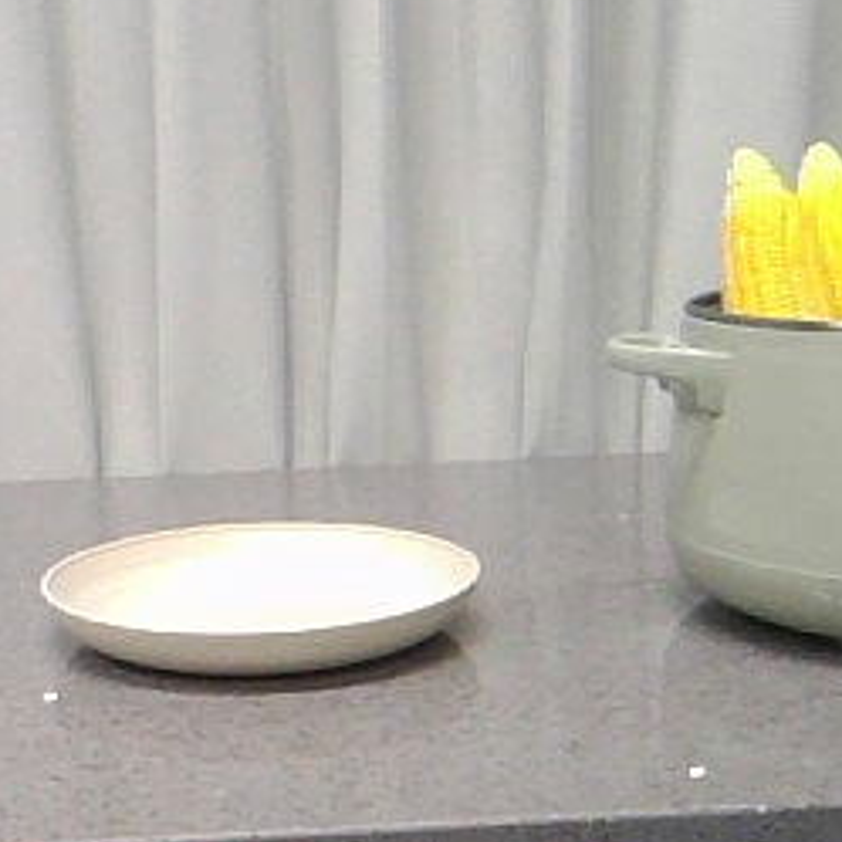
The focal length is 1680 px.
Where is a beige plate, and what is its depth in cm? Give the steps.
Position in the image: (221, 596)
Edges: (45, 598), (464, 598)
Size in pixels = 464 - 45 = 419 px
Real size ~ 18.7 cm
Distance from the camera = focal length * real size / size in pixels = 1680 * 18.7 / 419 = 75.0 cm
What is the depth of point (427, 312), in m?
1.143
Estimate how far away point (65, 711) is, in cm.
66.6
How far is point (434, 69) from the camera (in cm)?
109.4
